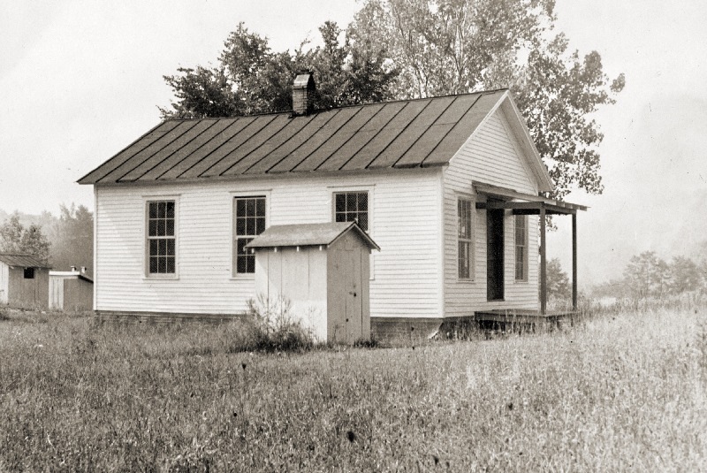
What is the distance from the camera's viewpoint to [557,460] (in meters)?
6.02

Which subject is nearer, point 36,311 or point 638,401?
point 638,401

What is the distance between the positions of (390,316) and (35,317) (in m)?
14.8

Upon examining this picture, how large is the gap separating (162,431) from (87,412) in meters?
1.45

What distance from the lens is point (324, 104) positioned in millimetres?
32969

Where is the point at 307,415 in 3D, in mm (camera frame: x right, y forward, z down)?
(-397, 8055, 1558)

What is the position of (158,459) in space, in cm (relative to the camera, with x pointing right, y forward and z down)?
(-141, 667, 161)

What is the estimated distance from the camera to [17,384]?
34.8 ft

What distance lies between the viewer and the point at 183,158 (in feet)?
69.7

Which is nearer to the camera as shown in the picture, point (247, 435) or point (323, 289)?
point (247, 435)

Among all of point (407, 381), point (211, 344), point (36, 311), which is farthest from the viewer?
point (36, 311)

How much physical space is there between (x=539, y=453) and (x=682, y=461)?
0.91 metres

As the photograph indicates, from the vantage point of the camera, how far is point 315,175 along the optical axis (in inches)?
739

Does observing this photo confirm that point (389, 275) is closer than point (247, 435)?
No

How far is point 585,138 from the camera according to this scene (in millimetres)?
35188

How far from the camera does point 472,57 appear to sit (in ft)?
117

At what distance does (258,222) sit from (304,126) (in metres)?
3.05

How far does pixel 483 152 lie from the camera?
1959cm

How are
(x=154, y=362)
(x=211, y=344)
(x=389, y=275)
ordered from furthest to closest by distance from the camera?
(x=389, y=275) → (x=211, y=344) → (x=154, y=362)

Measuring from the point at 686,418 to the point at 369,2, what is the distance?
32.8m

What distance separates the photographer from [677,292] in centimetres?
2544

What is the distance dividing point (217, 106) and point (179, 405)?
89.0 ft

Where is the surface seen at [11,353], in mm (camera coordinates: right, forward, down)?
(-5076, 13680, 1729)
